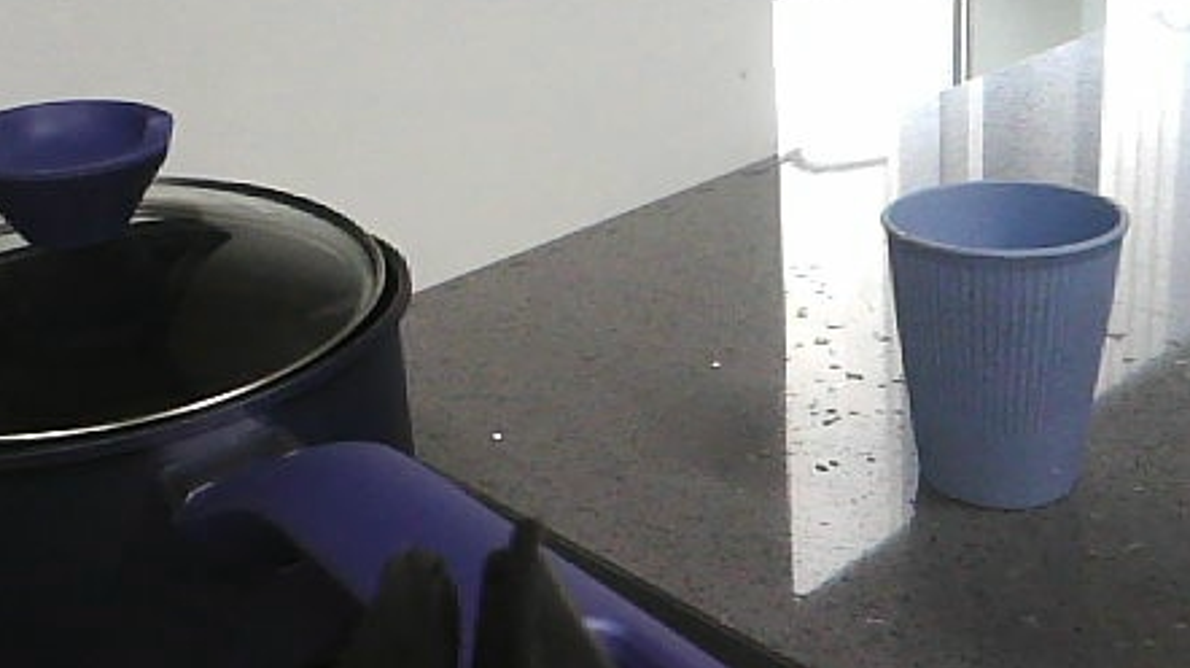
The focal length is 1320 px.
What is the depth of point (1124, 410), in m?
0.56
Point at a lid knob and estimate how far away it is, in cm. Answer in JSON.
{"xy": [68, 171], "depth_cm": 32.8}
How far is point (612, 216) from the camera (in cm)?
86.4
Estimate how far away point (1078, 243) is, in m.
0.49
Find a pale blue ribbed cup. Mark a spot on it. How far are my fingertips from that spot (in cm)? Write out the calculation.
Where the fingertips would meet: pixel (462, 649), depth ~ 11.6 cm
Pale blue ribbed cup: pixel (1000, 265), depth ~ 45.1 cm
Ahead = object depth - fingertip depth = 45.1 - 11.6 = 33.5 cm
Right of the fingertips ~ 18.1 cm
Down from the fingertips ~ -3.5 cm
Total distance = sqrt(ahead**2 + right**2 + down**2) = sqrt(33.5**2 + 18.1**2 + (-3.5)**2) = 38.2 cm
